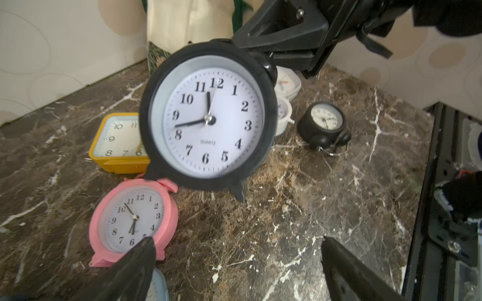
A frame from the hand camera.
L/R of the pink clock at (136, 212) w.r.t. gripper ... Left.
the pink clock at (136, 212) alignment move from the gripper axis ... 150 mm left, 100 mm down.
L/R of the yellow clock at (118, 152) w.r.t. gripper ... Left.
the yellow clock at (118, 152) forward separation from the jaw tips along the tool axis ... 199 mm.
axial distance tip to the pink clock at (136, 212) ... 120 mm.
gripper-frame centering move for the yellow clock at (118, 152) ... 210 mm left, 47 mm down.
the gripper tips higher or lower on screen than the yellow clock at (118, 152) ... Lower.
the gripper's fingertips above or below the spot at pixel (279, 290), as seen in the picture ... Above.
